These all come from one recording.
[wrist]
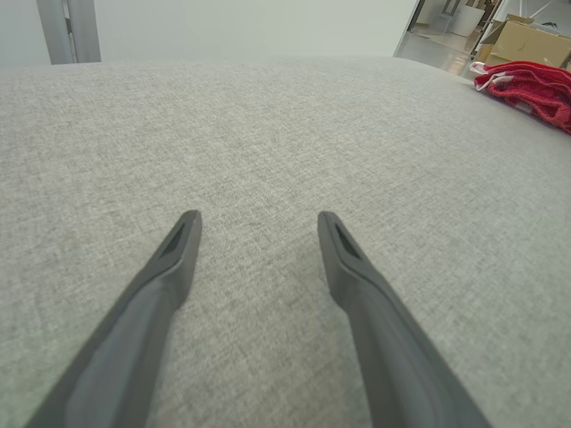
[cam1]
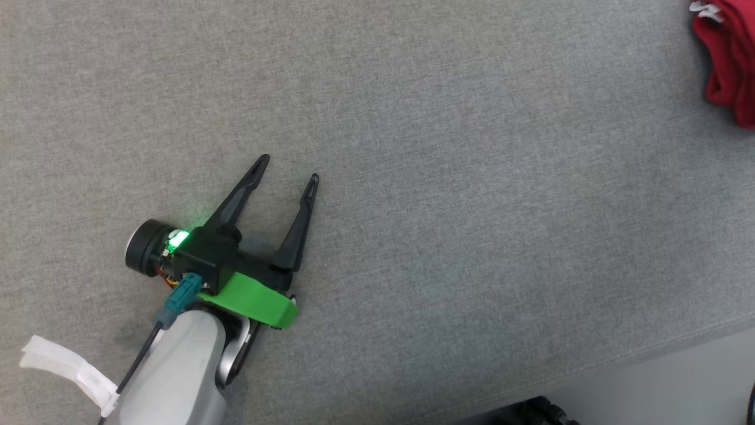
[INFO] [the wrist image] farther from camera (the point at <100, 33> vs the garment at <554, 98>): The point at <100, 33>.
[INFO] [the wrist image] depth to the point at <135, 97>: 6.3 in.
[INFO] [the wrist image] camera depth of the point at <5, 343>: 2.3 in.
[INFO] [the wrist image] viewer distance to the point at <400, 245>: 4.8 in.
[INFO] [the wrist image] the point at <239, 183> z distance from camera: 4.8 in.
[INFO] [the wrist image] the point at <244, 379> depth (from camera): 2.8 in.
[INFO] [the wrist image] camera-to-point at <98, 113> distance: 5.4 in.
